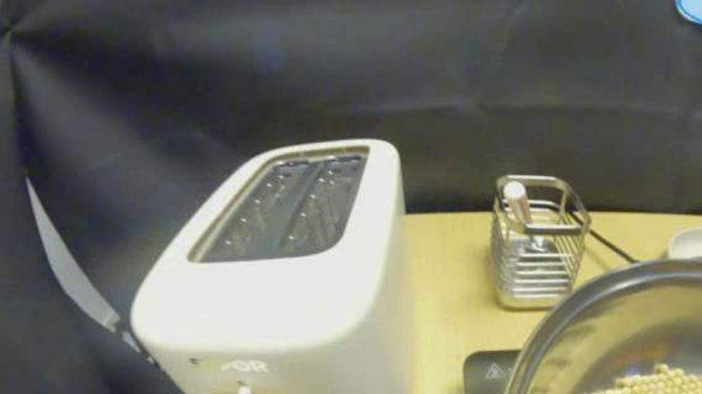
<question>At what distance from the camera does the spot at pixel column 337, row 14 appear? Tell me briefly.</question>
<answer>Estimated at 0.430 m.</answer>
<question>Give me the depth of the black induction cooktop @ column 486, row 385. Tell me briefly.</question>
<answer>Approximately 0.245 m.</answer>
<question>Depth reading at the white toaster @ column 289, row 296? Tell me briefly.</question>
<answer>Roughly 0.194 m.</answer>
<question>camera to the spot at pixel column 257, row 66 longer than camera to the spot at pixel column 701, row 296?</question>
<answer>yes</answer>
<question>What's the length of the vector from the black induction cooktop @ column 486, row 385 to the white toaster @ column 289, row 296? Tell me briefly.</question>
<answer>Roughly 0.171 m in a straight line.</answer>
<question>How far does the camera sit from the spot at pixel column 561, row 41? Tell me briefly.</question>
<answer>Maybe 0.405 m.</answer>
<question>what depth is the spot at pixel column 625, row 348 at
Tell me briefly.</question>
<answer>0.184 m, roughly.</answer>
